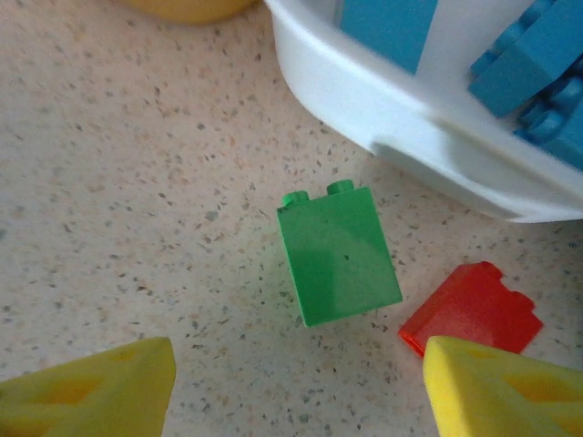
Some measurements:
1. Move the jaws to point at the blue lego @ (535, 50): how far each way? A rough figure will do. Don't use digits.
Right: eighty-one millimetres, up: seventy-two millimetres
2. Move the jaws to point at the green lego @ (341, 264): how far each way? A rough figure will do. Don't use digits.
Right: fourteen millimetres, up: eleven millimetres
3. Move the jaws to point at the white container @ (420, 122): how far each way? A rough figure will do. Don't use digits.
Right: thirty-one millimetres, up: fifty-five millimetres
